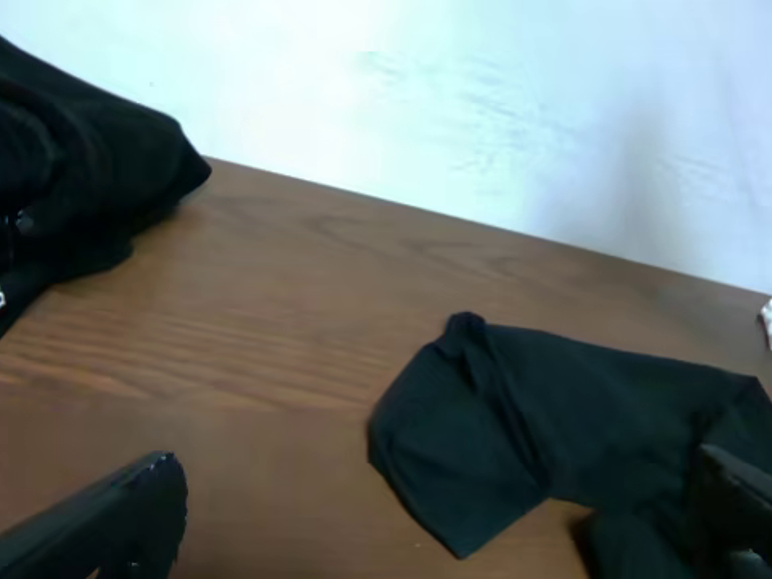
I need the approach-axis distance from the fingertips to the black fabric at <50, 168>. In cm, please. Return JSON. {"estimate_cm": 24.2}
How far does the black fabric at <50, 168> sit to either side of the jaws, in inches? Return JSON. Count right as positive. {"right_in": -8.9}
